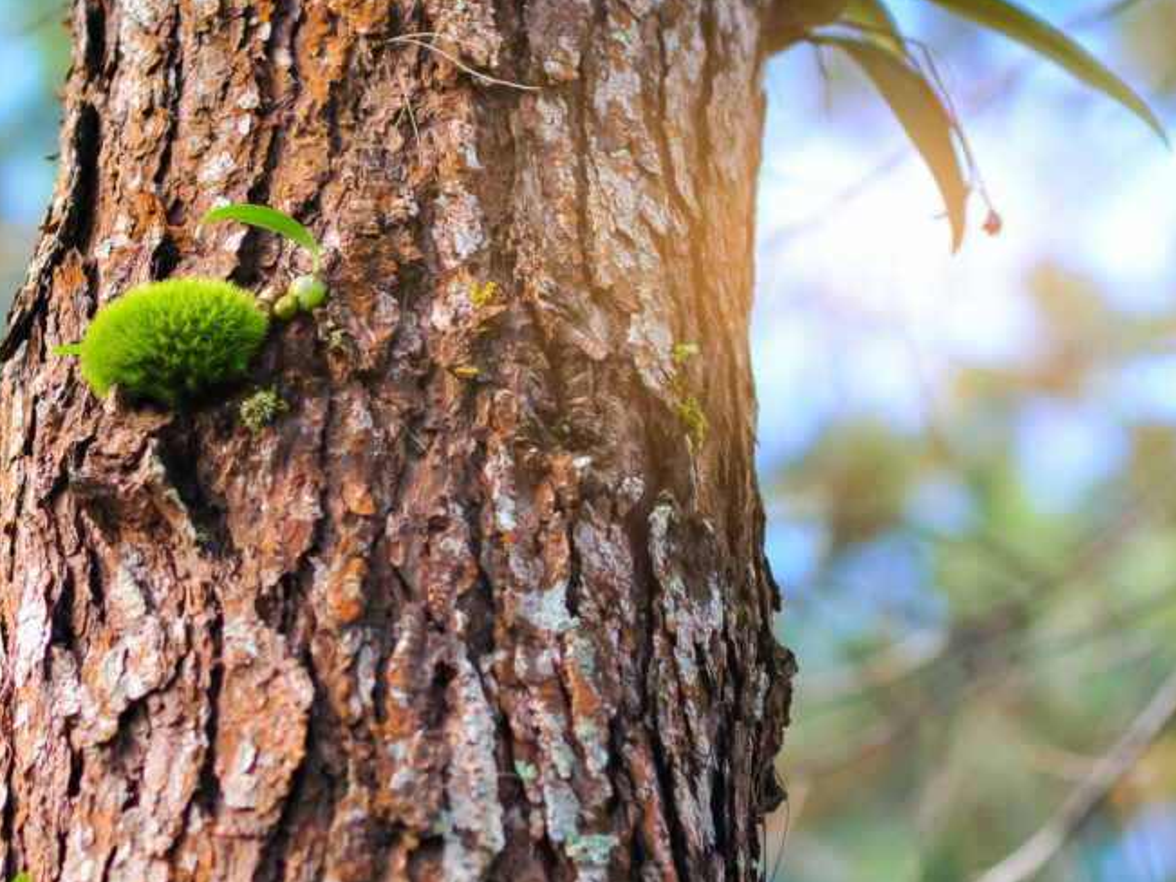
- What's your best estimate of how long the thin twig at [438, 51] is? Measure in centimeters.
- 5.2 centimetres
